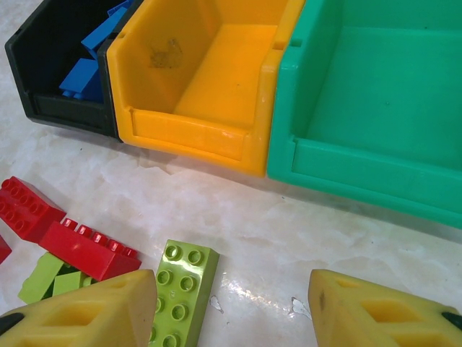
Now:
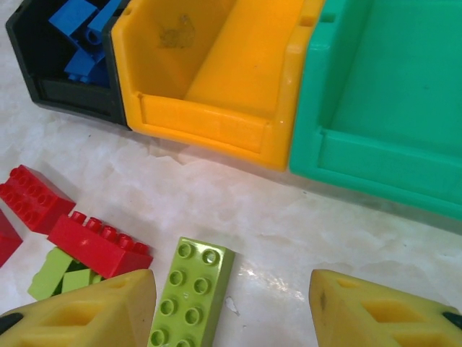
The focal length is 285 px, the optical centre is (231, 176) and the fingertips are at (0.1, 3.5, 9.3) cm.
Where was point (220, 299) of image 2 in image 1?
[205, 298]
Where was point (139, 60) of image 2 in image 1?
[131, 78]
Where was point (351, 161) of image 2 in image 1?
[321, 165]
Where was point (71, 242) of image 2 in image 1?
[63, 247]
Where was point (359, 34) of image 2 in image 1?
[329, 58]
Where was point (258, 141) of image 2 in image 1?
[239, 150]
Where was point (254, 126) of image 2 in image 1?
[235, 136]
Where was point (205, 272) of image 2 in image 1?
[191, 271]
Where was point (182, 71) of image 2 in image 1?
[171, 88]
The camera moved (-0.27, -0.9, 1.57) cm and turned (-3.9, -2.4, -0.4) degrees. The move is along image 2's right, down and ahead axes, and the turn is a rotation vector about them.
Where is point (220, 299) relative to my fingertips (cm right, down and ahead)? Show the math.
Same point in image 1: (205, 298)
Lens distortion: small
With the camera's turn undone = (205, 298) rotated by (3.9, 2.4, 0.4) degrees = (217, 275)
Shift in y = 275 - 299 = -24 px
Pixels from centre = 275 - 176 = 99 px
Depth = (focal length · move down - pixels from centre · move ahead) / shift = (285 · (-0.9) - 99 · 1.57) / (-24) = (-256.5 - 155.43) / (-24) = -411.93 / (-24) = 17.2 cm
Right of the camera = (x - centre x) · depth / focal length = (220 - 231) · 17.2 / 285 = -0.7 cm
Down from the camera = (y - centre y) · depth / focal length = (299 - 176) · 17.2 / 285 = 7.4 cm
From the fingertips = (right, down, depth) - fingertips = (-0.7, 7.4, 17.2) - (0.1, 3.5, 9.3) = (-0.8, 3.9, 7.9) cm
Between the fingers? no
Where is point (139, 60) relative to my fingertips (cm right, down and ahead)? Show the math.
Same point in image 1: (131, 78)
Lens distortion: small
With the camera's turn undone = (131, 78) rotated by (3.9, 2.4, 0.4) degrees = (143, 57)
Shift in x = 143 - 139 = 4 px, too small to triangulate
Depth ≈ 18.7 cm
Right of the camera = (x - centre x) · depth / focal length = (139 - 231) · 18.7 / 285 = -6.0 cm
Down from the camera = (y - centre y) · depth / focal length = (60 - 176) · 18.7 / 285 = -7.6 cm
From the fingertips = (right, down, depth) - fingertips = (-6.0, -7.6, 18.7) - (0.1, 3.5, 9.3) = (-6.1, -11.1, 9.4) cm
Between the fingers? no
